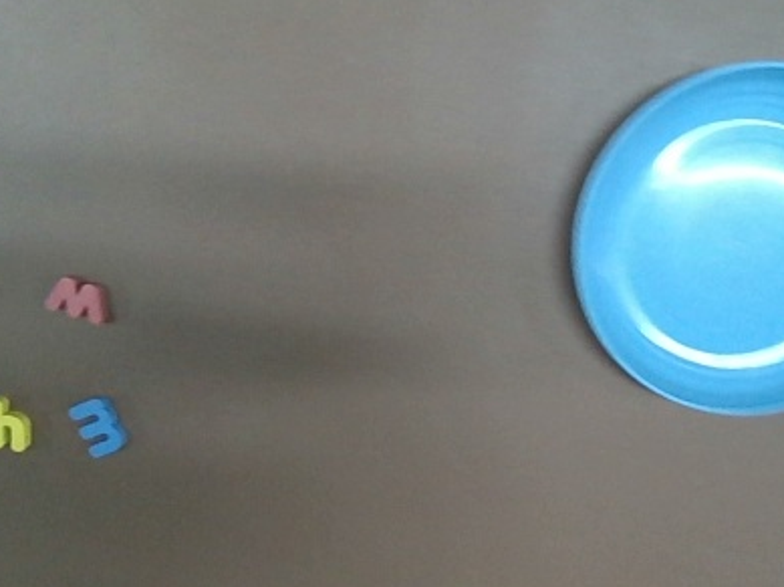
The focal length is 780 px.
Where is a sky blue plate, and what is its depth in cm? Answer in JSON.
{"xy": [758, 226], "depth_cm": 44.9}
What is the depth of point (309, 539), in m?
0.515
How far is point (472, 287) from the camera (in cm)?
47.0
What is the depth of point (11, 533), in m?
0.524
